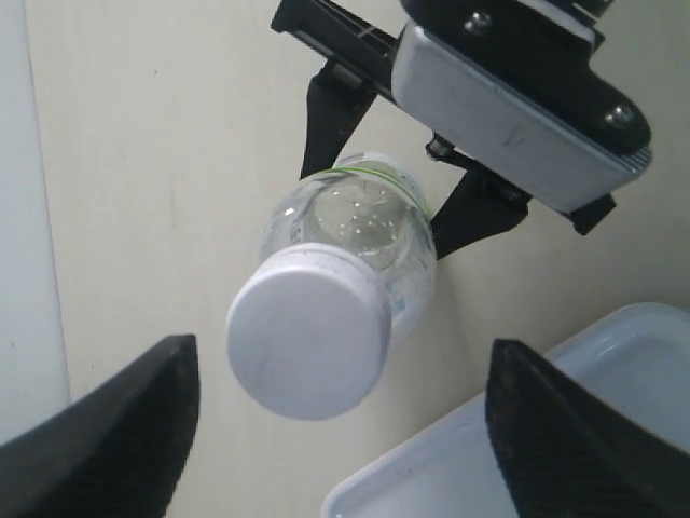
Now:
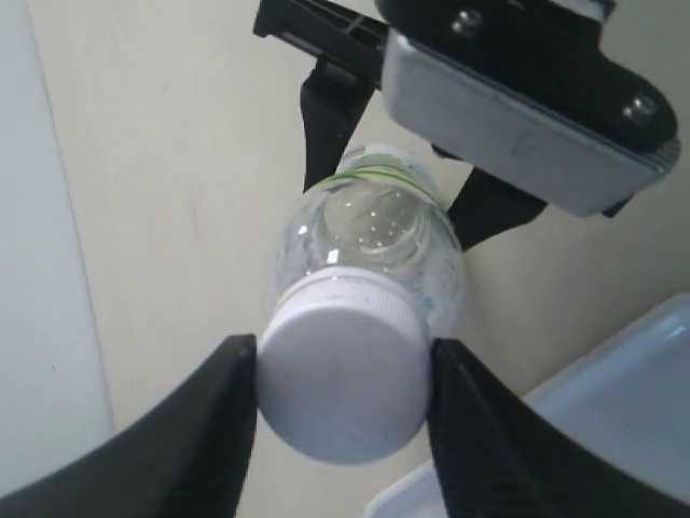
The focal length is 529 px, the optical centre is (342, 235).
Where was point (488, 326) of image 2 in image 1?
[456, 330]
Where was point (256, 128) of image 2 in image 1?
[249, 122]
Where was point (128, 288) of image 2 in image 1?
[100, 267]
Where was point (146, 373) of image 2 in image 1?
[108, 354]
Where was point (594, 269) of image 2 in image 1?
[558, 284]
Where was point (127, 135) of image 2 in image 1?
[117, 115]
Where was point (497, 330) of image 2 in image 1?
[464, 335]
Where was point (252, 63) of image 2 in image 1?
[253, 59]
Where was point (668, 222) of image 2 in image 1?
[628, 246]
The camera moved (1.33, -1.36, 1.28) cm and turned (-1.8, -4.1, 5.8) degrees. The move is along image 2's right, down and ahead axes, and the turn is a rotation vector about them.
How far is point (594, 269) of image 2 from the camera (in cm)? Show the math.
In image 1: (558, 284)
Lens distortion: small
Without the rotation = (558, 284) rotated by (1.8, 4.1, -5.8) degrees = (606, 244)
Disparity in y = 244 − 269 = -25 px
Pixels from centre = 244 − 235 = 9 px
Depth = (focal length × move down − pixels from centre × move ahead) ÷ disparity = (529 × (-1.36) − 9 × 1.28) ÷ (-25) = (-719.44 − 11.52) ÷ (-25) = -730.96 ÷ (-25) = 29.2 cm
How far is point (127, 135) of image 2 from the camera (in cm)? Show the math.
In image 1: (117, 115)
Lens distortion: small
Without the rotation = (117, 115) rotated by (1.8, 4.1, -5.8) degrees = (148, 122)
Disparity in x = 148 − 127 = 21 px
Pixels from centre = 148 − 342 = -194 px
Depth = (focal length × move right − pixels from centre × move ahead) ÷ disparity = (529 × 1.33 − (-194) × 1.28) ÷ 21 = (703.57 − (-248.32)) ÷ 21 = 951.89 ÷ 21 = 45.3 cm
